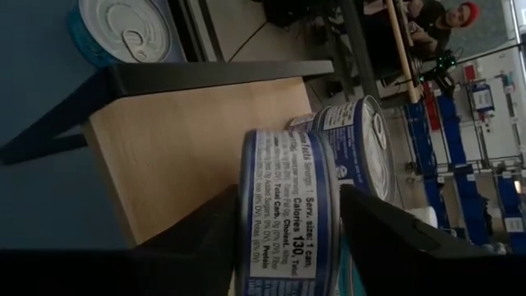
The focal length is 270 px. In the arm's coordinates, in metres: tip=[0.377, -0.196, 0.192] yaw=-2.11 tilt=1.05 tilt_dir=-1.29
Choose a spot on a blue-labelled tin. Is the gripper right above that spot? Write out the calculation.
Blue-labelled tin: at (287, 215)
Where the gripper would land: (100, 218)
Error right in the image ≈ -0.021 m (measured in the arm's xy plane; from this camera angle, the point appears right of the landing spot)
Error up in the image ≈ -0.010 m
Image right, in the arm's axes = (cos(yaw), sin(yaw)) = (cos(-2.11), sin(-2.11)) = (-0.513, -0.858)
Image up, in the arm's axes = (-sin(yaw), cos(yaw)) = (0.858, -0.513)
Move = error right × image right + error up × image up = -0.021 × (-0.513, -0.858) + (-0.010) × (0.858, -0.513) = (0.002, 0.023) m
Target = tip + move = (0.377, -0.196) + (0.002, 0.023) = (0.379, -0.173) m
Length of the move = √(0.002² + 0.023²) = 0.023 m
Lined up (within 0.02 m)? 0.023 ≥ 0.02, so no
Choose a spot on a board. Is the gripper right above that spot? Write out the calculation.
Board: at (189, 141)
Where the gripper would land: (100, 218)
Error right in the image ≈ -0.014 m (measured in the arm's xy plane; from this camera angle, the point appears right of the landing spot)
Error up in the image ≈ 0.033 m
Image right, in the arm's axes = (cos(yaw), sin(yaw)) = (cos(-2.11), sin(-2.11)) = (-0.513, -0.858)
Image up, in the arm's axes = (-sin(yaw), cos(yaw)) = (0.858, -0.513)
Move = error right × image right + error up × image up = -0.014 × (-0.513, -0.858) + 0.033 × (0.858, -0.513) = (0.035, -0.005) m
Target = tip + move = (0.377, -0.196) + (0.035, -0.005) = (0.412, -0.201) m
Length of the move = √(0.035² + (-0.005)²) = 0.035 m
Lined up (within 0.02 m)? 0.035 ≥ 0.02, so no
